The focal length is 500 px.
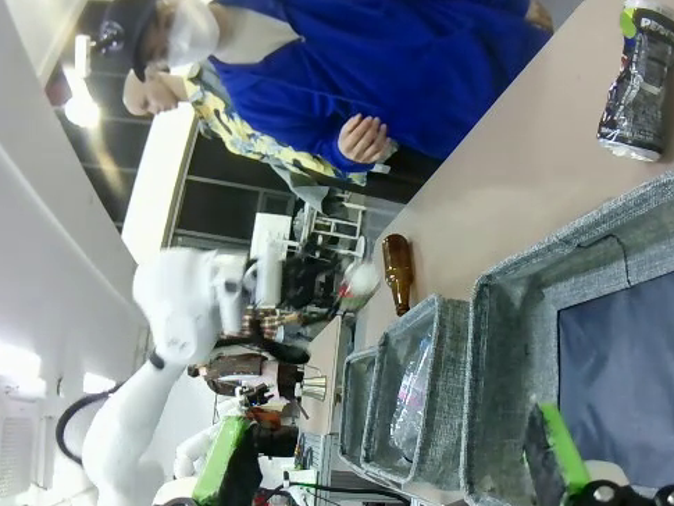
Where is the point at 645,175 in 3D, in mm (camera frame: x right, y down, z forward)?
(259, -70, 370)

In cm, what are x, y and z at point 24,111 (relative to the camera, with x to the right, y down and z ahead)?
(-172.5, -79.3, 234.5)

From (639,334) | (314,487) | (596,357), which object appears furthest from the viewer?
(314,487)

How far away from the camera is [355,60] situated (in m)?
0.89

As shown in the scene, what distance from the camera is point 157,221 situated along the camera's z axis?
485.6 centimetres

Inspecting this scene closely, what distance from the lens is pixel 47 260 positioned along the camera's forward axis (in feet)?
9.85

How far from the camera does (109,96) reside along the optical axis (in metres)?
4.22

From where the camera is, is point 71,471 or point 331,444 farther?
point 71,471

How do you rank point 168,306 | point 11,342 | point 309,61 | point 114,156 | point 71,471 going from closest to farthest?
point 168,306, point 309,61, point 11,342, point 71,471, point 114,156

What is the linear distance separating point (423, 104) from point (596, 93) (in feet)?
1.69

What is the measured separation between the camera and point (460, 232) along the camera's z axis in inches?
30.40

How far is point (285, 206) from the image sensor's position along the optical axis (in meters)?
5.30

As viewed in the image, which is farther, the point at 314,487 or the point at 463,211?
the point at 314,487

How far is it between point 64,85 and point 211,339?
4.07 meters

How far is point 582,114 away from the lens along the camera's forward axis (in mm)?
473

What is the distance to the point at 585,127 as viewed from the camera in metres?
0.47

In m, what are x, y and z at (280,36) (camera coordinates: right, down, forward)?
(-0.110, -0.400, 0.876)

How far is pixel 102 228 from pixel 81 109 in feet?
3.68

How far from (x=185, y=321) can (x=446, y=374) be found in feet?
1.28

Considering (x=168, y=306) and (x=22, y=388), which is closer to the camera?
(x=168, y=306)

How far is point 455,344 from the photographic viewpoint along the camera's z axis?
52.6 centimetres

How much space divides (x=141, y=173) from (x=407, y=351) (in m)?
4.62

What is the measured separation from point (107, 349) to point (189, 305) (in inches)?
162.65
